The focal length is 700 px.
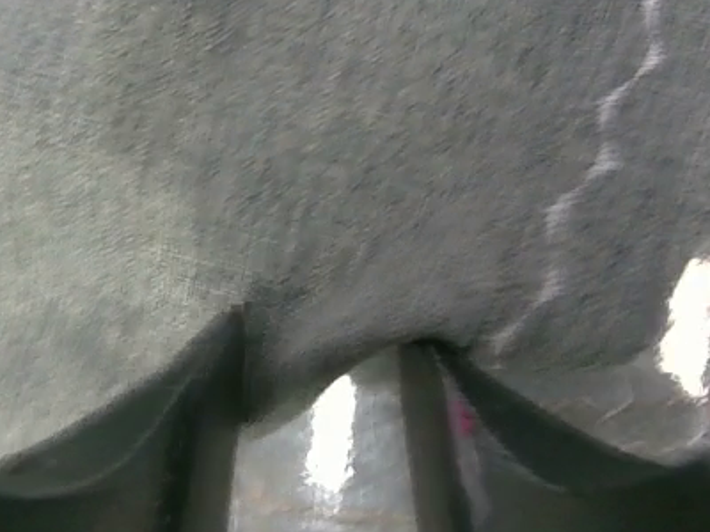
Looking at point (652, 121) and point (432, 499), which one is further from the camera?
point (652, 121)

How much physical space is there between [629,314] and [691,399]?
0.070 feet

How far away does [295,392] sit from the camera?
6.57 inches

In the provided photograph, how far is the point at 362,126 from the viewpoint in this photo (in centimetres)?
14.3

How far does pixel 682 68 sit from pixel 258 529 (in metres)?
0.145

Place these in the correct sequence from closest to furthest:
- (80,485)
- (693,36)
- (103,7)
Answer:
1. (80,485)
2. (693,36)
3. (103,7)

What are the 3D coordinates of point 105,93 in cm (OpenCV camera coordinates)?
(-6.0, -4.2, 16.3)

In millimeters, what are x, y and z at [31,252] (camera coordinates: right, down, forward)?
(-88, -4, 185)

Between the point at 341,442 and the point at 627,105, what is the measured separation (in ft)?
0.322

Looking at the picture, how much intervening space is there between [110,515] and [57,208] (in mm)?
138

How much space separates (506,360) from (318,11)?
0.082 metres

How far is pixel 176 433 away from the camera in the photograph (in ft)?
0.281

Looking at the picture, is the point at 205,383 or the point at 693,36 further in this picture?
the point at 693,36

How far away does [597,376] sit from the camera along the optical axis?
0.145 meters

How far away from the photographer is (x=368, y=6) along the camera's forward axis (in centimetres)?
13.6

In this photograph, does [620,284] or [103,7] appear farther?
[103,7]

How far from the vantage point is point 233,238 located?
15.7 centimetres

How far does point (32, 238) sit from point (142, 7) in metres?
0.071

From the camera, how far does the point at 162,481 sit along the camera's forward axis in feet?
0.243

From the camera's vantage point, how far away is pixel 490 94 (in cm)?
13.5

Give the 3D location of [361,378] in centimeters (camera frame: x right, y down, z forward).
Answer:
(0.1, 2.6, 16.1)

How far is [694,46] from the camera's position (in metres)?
0.125

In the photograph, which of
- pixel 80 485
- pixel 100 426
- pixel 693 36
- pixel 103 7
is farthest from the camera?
pixel 103 7
